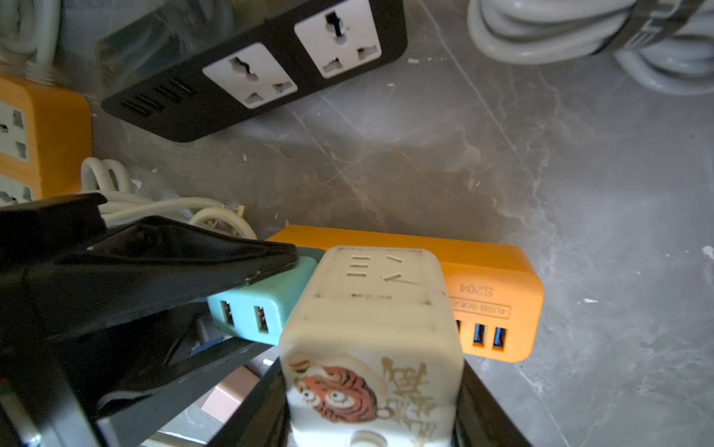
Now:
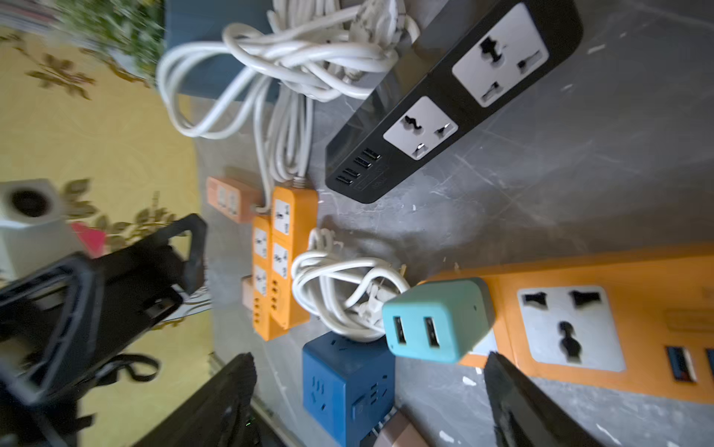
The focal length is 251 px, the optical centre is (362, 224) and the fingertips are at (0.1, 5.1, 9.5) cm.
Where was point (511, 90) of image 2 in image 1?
[350, 70]
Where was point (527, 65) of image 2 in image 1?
[365, 53]
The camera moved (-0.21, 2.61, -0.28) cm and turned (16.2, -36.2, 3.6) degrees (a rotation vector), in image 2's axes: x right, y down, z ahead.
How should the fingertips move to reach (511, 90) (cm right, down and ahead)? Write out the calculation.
Match in image 1: (350, 70)
Lens distortion: small
Corrected for the turn = (350, 70) rotated by (-16.2, 36.2, -3.6) degrees = (509, 136)
Disparity in y = 136 − 90 = 46 px
Pixels from centre = 136 − 224 = -88 px
Depth = (focal length × move down − pixels from centre × move ahead) ÷ disparity = (251 × 2.61 − (-88) × (-0.28)) ÷ 46 = (655.11 − 24.64) ÷ 46 = 630.47 ÷ 46 = 13.7 cm
Right of the camera ≈ 8.1 cm
Down from the camera ≈ -6.8 cm
From the fingertips = (right, down, depth) − fingertips = (8.1, -6.8, 13.7) − (0.1, 5.1, 9.5) = (8.0, -11.9, 4.2) cm
Would closing now pinch that exact spot? no
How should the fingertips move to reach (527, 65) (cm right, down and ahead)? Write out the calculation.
Match in image 1: (365, 53)
Lens distortion: small
Corrected for the turn = (365, 53) rotated by (-16.2, 36.2, -3.6) degrees = (525, 115)
Disparity in y = 115 − 65 = 50 px
Pixels from centre = 115 − 224 = -109 px
Depth = (focal length × move down − pixels from centre × move ahead) ÷ disparity = (251 × 2.61 − (-109) × (-0.28)) ÷ 50 = (655.11 − 30.52) ÷ 50 = 624.59 ÷ 50 = 12.5 cm
Right of the camera ≈ 8.2 cm
Down from the camera ≈ -7.4 cm
From the fingertips = (right, down, depth) − fingertips = (8.2, -7.4, 12.5) − (0.1, 5.1, 9.5) = (8.1, -12.5, 3.0) cm
Would closing now pinch that exact spot? no
